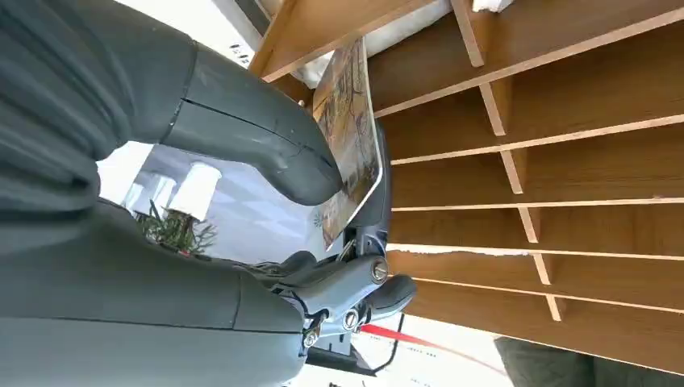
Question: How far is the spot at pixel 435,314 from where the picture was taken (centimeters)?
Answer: That's 20.6 centimeters.

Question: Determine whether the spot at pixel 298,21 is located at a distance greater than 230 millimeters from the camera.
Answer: no

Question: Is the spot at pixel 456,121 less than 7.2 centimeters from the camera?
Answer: no

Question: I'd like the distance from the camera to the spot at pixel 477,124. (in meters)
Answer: The depth is 0.126 meters.

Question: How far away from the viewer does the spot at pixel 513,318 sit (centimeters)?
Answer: Depth: 17.7 centimeters.

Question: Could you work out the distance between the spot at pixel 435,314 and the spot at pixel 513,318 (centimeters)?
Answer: approx 4.4 centimeters

